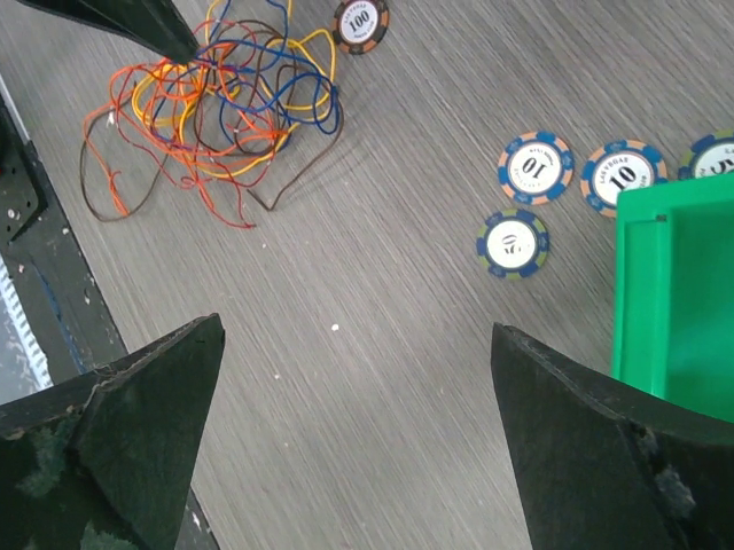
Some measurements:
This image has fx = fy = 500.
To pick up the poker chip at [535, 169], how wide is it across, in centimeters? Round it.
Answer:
4 centimeters.
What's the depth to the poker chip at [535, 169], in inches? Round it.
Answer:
11 inches.
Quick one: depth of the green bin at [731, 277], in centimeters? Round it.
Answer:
24 centimeters.
